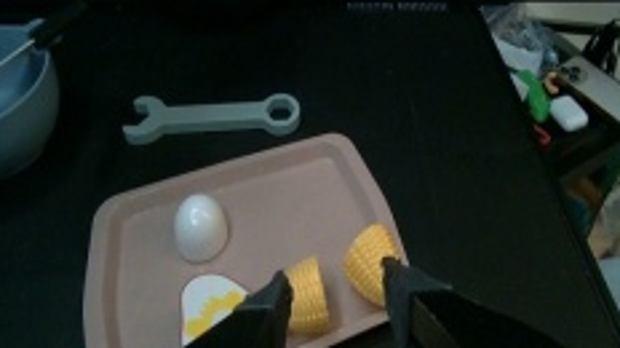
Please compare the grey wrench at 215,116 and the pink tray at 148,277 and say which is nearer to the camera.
the pink tray
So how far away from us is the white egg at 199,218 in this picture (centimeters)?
roughly 30.5 centimeters
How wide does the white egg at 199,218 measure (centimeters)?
roughly 3.8 centimeters
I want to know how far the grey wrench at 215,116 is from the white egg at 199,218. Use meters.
roughly 0.110 meters
